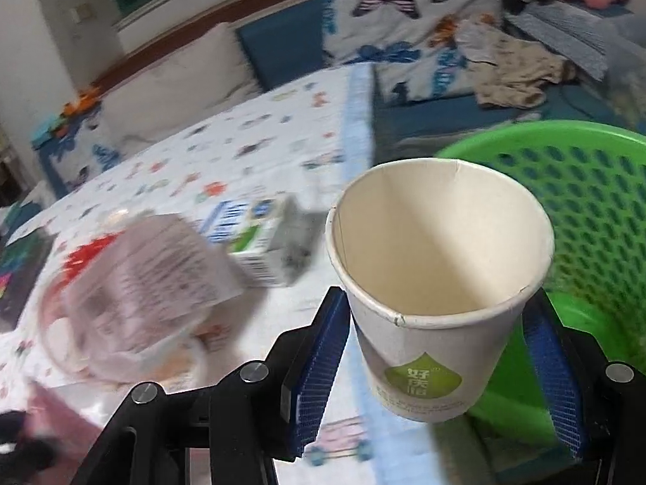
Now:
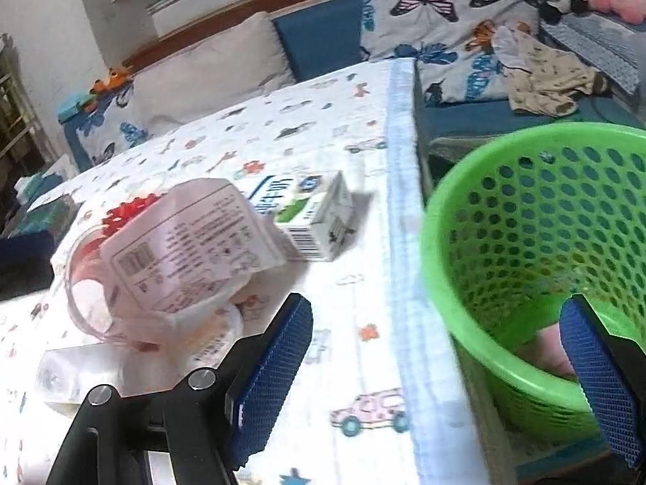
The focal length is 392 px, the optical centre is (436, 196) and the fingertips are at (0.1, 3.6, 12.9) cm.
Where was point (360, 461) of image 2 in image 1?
out of view
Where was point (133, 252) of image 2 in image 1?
[93, 296]
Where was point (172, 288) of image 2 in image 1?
[135, 328]
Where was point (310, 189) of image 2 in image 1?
[263, 214]
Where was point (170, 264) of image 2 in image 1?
[130, 304]
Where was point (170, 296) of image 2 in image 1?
[133, 336]
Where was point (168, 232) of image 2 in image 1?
[125, 274]
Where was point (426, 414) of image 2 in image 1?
[388, 441]
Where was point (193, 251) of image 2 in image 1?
[152, 290]
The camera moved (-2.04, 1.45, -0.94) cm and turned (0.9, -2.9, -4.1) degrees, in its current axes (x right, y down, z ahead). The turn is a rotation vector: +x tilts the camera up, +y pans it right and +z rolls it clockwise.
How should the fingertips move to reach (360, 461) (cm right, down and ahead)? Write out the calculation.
Match in image 1: out of view, so can't triangulate
Depth: about 16.8 cm
Right of the camera: about -4.0 cm
Down from the camera: about 13.9 cm
Offset = (right, down, depth) - fingertips = (-4.0, 13.9, 16.8) - (0.1, 3.6, 12.9) = (-4.1, 10.3, 3.9) cm
Between the fingers? no
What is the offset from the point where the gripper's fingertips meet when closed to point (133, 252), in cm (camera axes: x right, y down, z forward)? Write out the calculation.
Match in image 1: (93, 296)
Lens distortion: too large to triangulate
Depth: about 18.2 cm
Right of the camera: about -18.3 cm
Down from the camera: about 3.4 cm
Offset = (right, down, depth) - fingertips = (-18.3, 3.4, 18.2) - (0.1, 3.6, 12.9) = (-18.4, -0.2, 5.3) cm
Between the fingers? no
